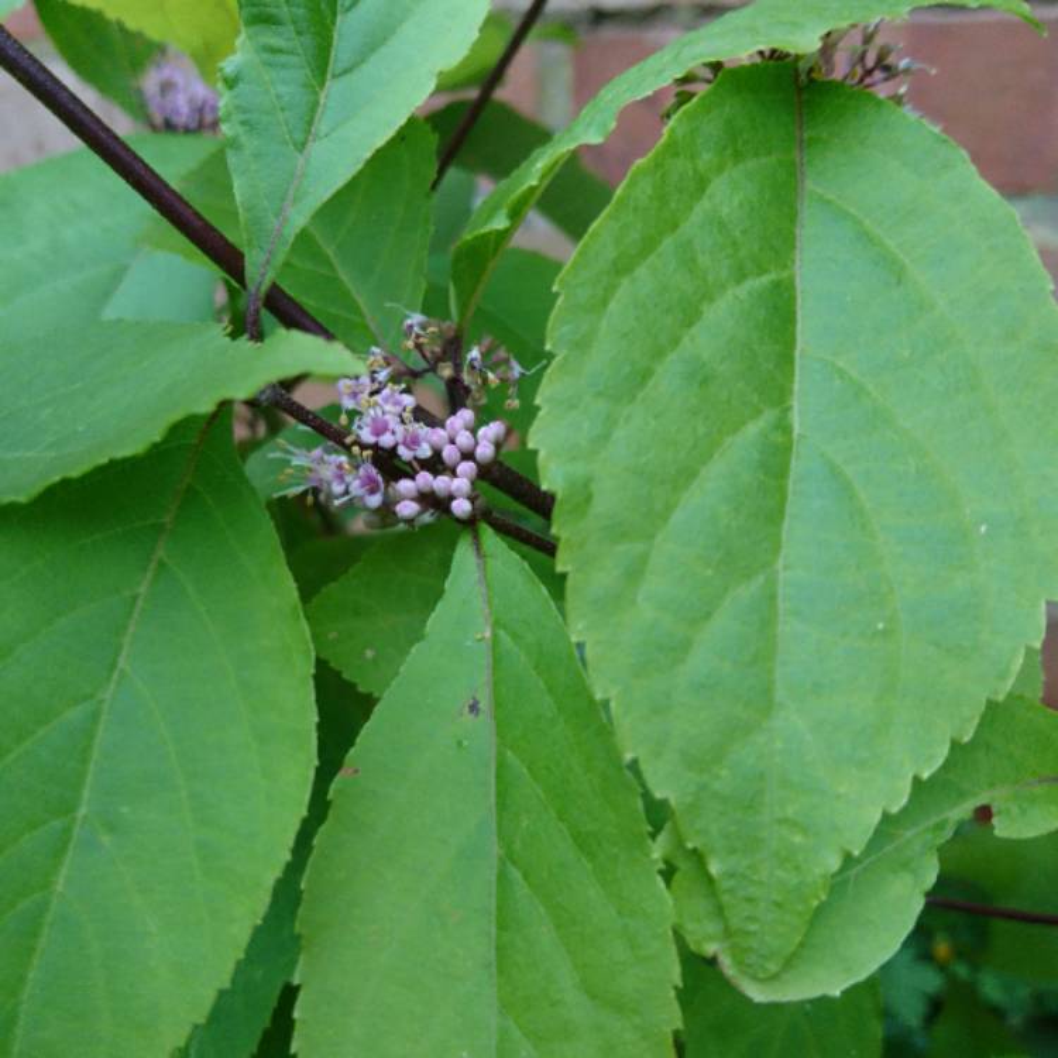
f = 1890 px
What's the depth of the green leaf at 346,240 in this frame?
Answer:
Approximately 26.5 centimetres
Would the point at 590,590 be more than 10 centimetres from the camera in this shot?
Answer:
Yep
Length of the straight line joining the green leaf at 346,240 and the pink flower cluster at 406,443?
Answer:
Approximately 4.2 centimetres
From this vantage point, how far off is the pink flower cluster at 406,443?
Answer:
Approximately 23.6 centimetres
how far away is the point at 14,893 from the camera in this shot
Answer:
Approximately 21.6 centimetres
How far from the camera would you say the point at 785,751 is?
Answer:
Approximately 20.7 centimetres
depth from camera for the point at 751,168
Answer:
Approximately 22.3 centimetres
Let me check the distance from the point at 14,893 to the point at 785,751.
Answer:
Approximately 8.9 centimetres
